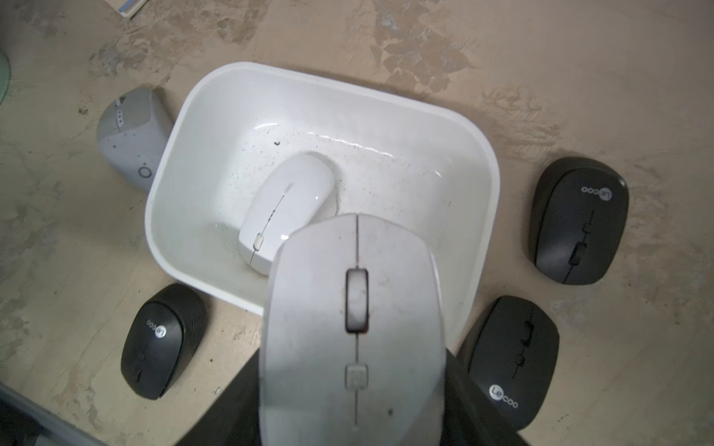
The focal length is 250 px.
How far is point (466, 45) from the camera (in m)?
0.26
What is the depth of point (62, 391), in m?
0.26
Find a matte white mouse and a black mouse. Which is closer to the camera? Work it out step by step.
Matte white mouse: pixel (353, 349), depth ≈ 7.0 cm
Black mouse: pixel (581, 200), depth ≈ 19.4 cm
Depths: 7.0 < 19.4
Closer to the camera: matte white mouse
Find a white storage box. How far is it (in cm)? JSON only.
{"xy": [410, 158], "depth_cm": 24.0}
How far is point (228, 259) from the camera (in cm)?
24.4
